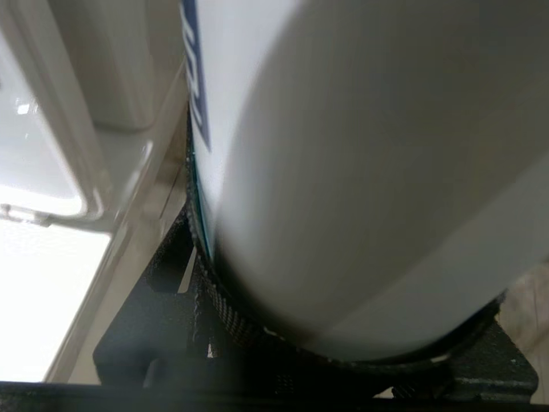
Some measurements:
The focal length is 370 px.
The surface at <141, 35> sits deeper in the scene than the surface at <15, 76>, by 8.1 centimetres.
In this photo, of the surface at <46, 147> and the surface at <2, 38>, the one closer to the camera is the surface at <2, 38>.
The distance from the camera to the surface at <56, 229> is 27.7 centimetres.
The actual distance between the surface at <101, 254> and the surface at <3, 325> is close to 7.9 centimetres.
